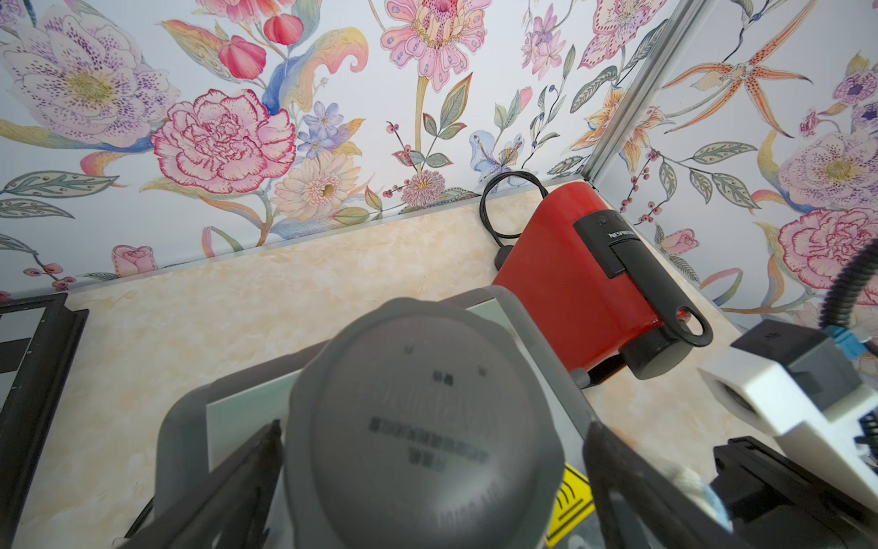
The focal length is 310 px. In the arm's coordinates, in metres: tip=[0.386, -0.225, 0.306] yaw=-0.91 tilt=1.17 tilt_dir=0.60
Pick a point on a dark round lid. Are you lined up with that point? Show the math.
Dark round lid: pixel (425, 454)
Spot straight below the gripper: (435, 441)
Gap right in the image ≈ -0.007 m
Gap up in the image ≈ -0.009 m
Image right, in the arm's axes = (cos(yaw), sin(yaw)) = (cos(-0.91), sin(-0.91)) = (0.614, -0.790)
Image up, in the arm's axes = (-sin(yaw), cos(yaw)) = (0.790, 0.614)
Move = gap right · image right + gap up · image up = -0.007 · (0.614, -0.790) + (-0.009) · (0.790, 0.614) = (-0.011, 0.000) m
New position = tip + move = (0.386, -0.225) + (-0.011, 0.000) = (0.375, -0.225) m
Length of the move = √((-0.011)² + 0.000²) = 0.011 m
Lined up (within 0.02 m)? 0.011 < 0.02, so yes
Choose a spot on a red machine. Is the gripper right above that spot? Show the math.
Red machine: pixel (608, 307)
Spot straight below the gripper: (435, 441)
Gap right in the image ≈ 0.188 m
Gap up in the image ≈ 0.140 m
Image right, in the arm's axes = (cos(yaw), sin(yaw)) = (cos(-0.91), sin(-0.91)) = (0.614, -0.790)
Image up, in the arm's axes = (-sin(yaw), cos(yaw)) = (0.790, 0.614)
Move = gap right · image right + gap up · image up = 0.188 · (0.614, -0.790) + 0.140 · (0.790, 0.614) = (0.226, -0.063) m
New position = tip + move = (0.386, -0.225) + (0.226, -0.063) = (0.612, -0.288) m
Length of the move = √(0.226² + (-0.063)²) = 0.235 m
Lined up (within 0.02 m)? 0.235 ≥ 0.02, so no
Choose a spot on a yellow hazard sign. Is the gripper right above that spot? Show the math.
Yellow hazard sign: pixel (574, 502)
Spot straight below the gripper: (435, 441)
Gap right in the image ≈ 0.054 m
Gap up in the image ≈ -0.012 m
Image right, in the arm's axes = (cos(yaw), sin(yaw)) = (cos(-0.91), sin(-0.91)) = (0.614, -0.790)
Image up, in the arm's axes = (-sin(yaw), cos(yaw)) = (0.790, 0.614)
Move = gap right · image right + gap up · image up = 0.054 · (0.614, -0.790) + (-0.012) · (0.790, 0.614) = (0.024, -0.050) m
New position = tip + move = (0.386, -0.225) + (0.024, -0.050) = (0.410, -0.275) m
Length of the move = √(0.024² + (-0.050)²) = 0.055 m
Lined up (within 0.02 m)? 0.055 ≥ 0.02, so no
